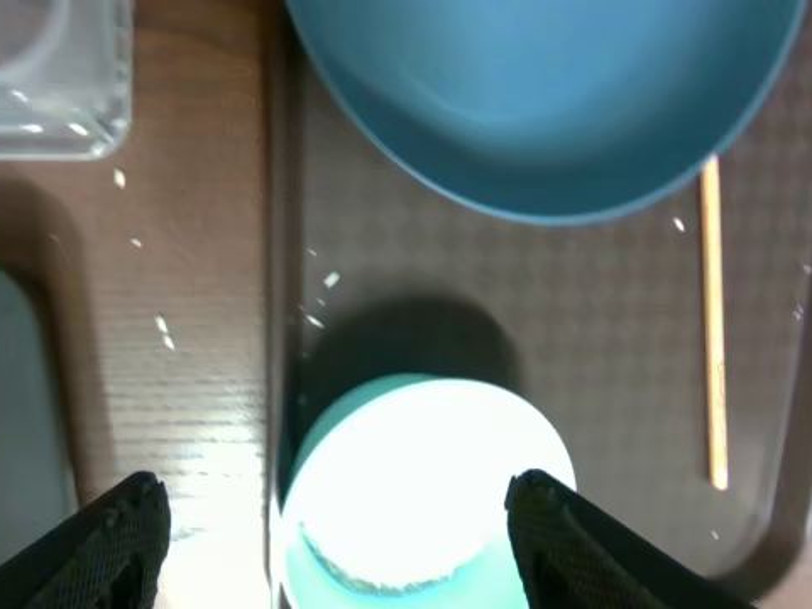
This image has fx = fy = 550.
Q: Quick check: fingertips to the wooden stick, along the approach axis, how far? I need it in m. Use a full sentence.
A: In the gripper's forward direction, the gap from the tips to the wooden stick measures 0.157 meters.
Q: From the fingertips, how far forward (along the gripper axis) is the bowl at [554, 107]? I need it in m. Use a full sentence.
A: The bowl at [554, 107] lies ahead of the gripper tips, along the gripper axis, by 0.180 meters.
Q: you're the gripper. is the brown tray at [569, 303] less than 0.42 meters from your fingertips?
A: Yes.
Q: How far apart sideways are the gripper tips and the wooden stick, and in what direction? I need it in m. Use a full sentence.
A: Centering the tool tip on the wooden stick calls for a sideways translation of 0.205 meters to the right.
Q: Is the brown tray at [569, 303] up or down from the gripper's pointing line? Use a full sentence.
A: To aim directly at the brown tray at [569, 303], the end effector must shift, in its own frame, down.
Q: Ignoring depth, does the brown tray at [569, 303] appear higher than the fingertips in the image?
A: Yes.
